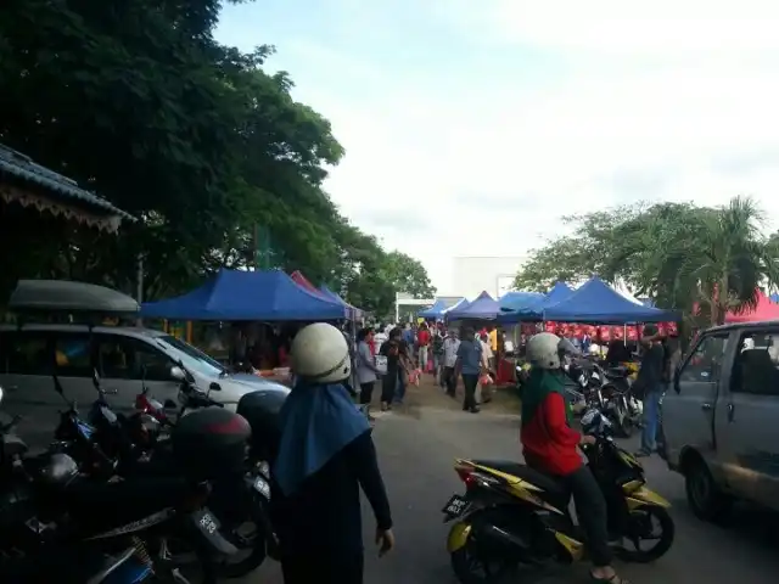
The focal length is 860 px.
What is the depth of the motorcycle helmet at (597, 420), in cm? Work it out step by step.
Edge pixels: (580, 422), (611, 422)
Actual size ≈ 22.5 cm
Size in the image = 611 − 580 = 31 px
Depth = focal length × actual size / size in the image = 860 × 22.5 / 31 = 624.2 cm
